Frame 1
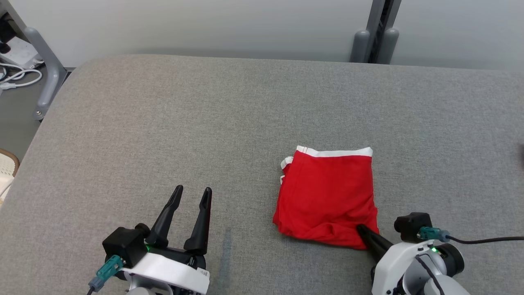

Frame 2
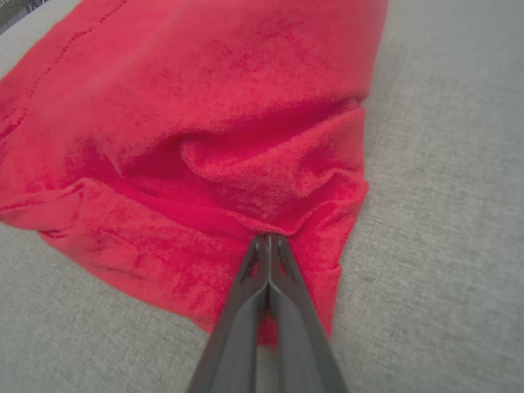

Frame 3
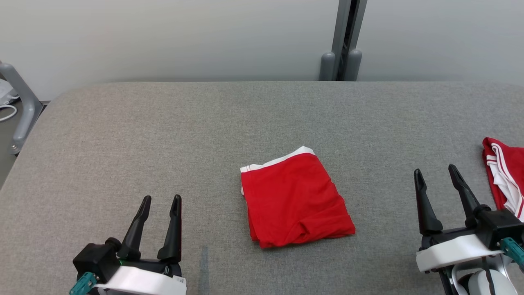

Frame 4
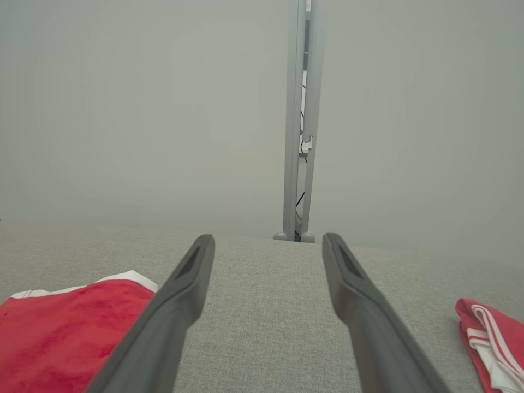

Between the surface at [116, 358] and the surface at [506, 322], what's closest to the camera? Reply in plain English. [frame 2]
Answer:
For the surface at [116, 358] versus the surface at [506, 322], closer to the camera is the surface at [506, 322].
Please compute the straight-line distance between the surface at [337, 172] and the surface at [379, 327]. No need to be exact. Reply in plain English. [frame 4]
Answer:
The distance separating the surface at [337, 172] and the surface at [379, 327] is roughly 641 mm.
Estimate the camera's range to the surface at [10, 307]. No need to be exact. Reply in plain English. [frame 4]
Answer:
The camera is separated from the surface at [10, 307] by 237 mm.
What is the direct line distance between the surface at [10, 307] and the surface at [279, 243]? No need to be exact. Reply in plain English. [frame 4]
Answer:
Taking depth into account, the surface at [10, 307] and the surface at [279, 243] are 325 mm apart.
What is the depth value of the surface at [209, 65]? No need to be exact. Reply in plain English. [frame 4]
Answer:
Along the camera's viewing axis, the surface at [209, 65] is 629 mm out.
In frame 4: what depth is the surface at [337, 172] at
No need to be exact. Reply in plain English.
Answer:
From where the picture was taken, the surface at [337, 172] is about 681 mm away.
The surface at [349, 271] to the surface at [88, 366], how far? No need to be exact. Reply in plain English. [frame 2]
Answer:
The surface at [349, 271] and the surface at [88, 366] are 107 mm apart.
